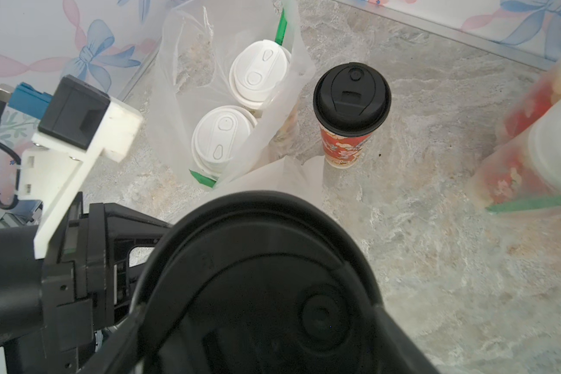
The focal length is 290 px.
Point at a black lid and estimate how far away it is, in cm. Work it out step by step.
Pixel: (351, 97)
Opposite edges: (352, 62), (352, 136)
Size in the image = 136 - 62 = 74 px
Actual size ~ 8.3 cm
Distance = focal length * actual size / size in the image = 290 * 8.3 / 74 = 32.5 cm
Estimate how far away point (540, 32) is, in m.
0.478
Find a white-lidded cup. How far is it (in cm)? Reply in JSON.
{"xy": [224, 128], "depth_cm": 35.3}
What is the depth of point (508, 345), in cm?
37.7
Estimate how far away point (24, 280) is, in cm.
15.9
